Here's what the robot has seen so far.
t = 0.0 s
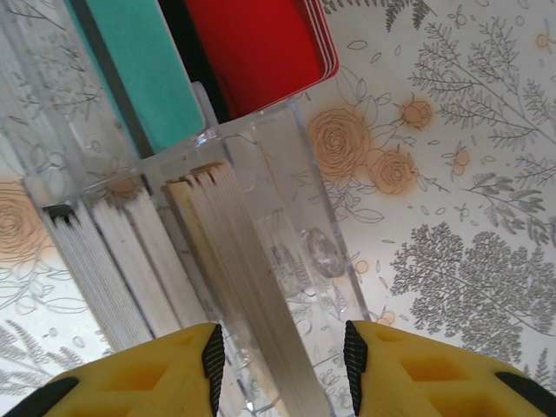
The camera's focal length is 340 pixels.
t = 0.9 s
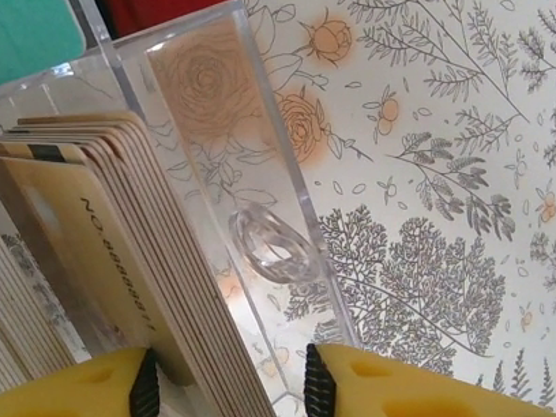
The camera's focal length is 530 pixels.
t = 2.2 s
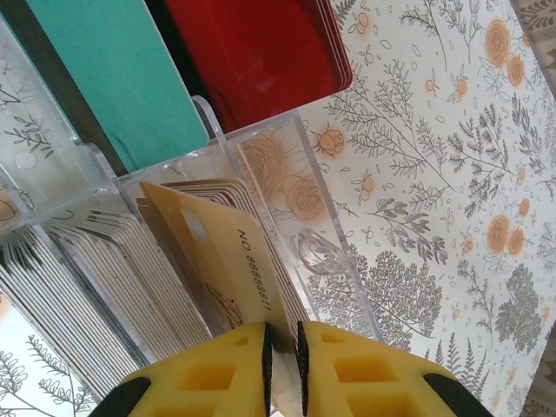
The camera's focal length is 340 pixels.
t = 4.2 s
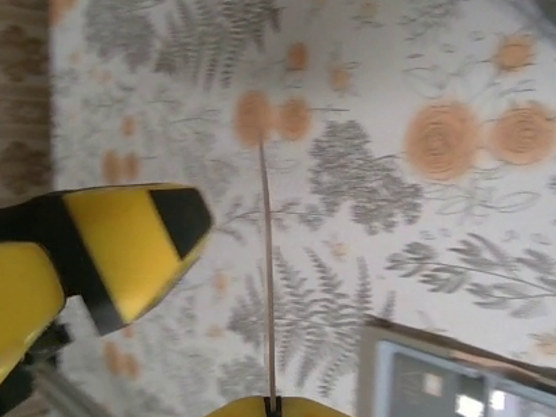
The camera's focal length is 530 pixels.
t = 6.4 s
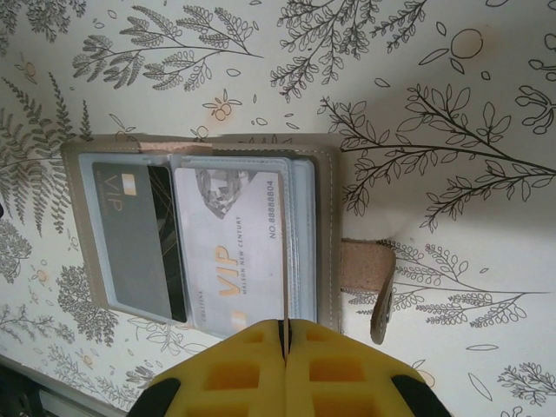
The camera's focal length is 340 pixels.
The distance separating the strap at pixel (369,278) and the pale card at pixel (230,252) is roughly 62 mm.
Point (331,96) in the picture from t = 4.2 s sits 327 mm from the camera.
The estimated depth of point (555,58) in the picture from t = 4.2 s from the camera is 236 mm.
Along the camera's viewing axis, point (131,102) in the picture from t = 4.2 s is 497 mm out.
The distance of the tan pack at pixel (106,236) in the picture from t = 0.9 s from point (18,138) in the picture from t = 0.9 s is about 24 mm.
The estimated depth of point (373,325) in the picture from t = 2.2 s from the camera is 263 mm.
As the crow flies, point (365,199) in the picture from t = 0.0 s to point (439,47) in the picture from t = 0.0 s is 105 mm.
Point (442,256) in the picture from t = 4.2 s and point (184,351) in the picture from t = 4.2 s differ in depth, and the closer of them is point (442,256) in the picture from t = 4.2 s.
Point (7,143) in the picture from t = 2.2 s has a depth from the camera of 136 mm.
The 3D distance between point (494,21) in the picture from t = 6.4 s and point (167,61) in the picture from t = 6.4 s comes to 128 mm.
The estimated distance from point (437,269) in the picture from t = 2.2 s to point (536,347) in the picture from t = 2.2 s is 259 mm.
